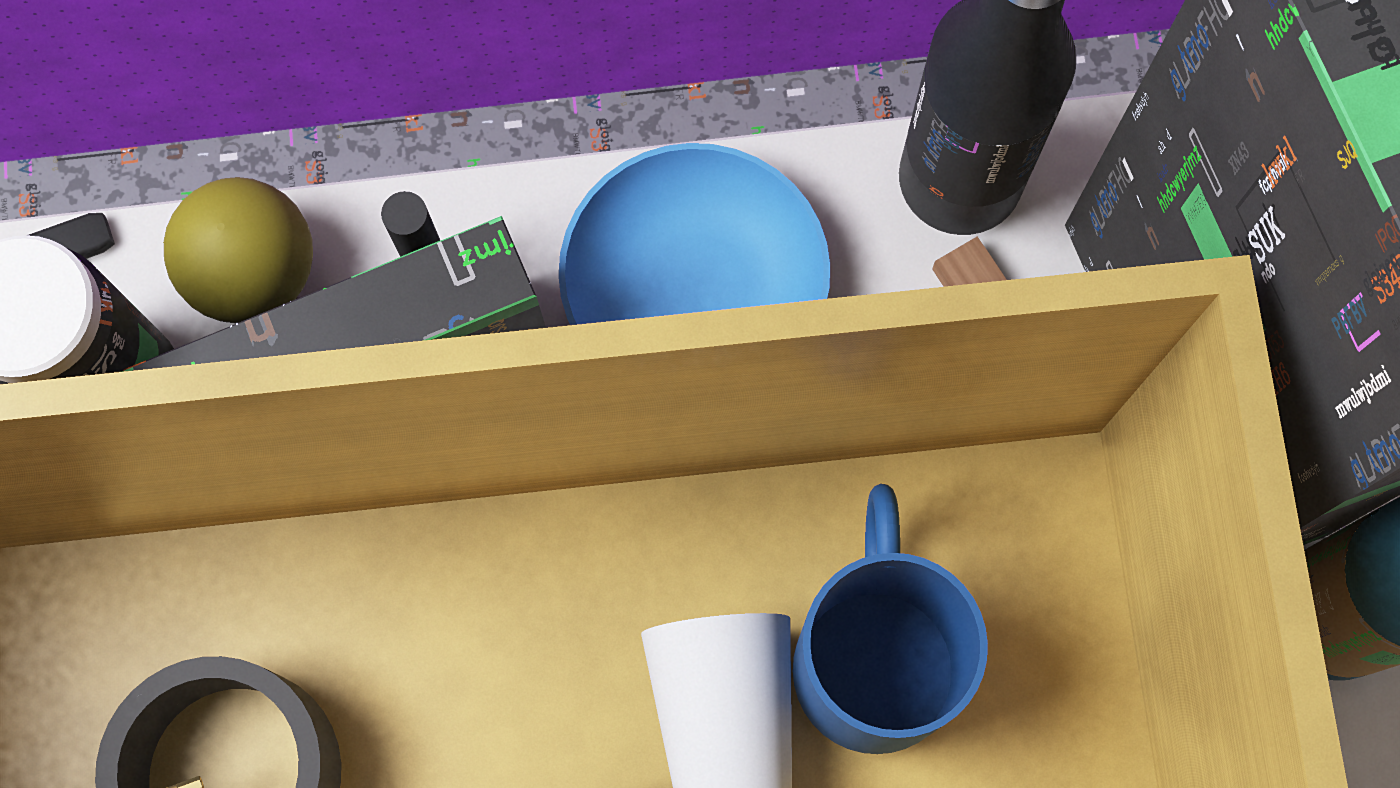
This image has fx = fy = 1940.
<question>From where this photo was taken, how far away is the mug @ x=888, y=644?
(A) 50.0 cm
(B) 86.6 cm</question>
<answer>(B)</answer>
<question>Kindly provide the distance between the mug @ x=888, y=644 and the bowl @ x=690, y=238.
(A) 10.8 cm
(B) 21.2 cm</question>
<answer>(B)</answer>
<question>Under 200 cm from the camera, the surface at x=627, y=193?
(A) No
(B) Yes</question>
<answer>(B)</answer>
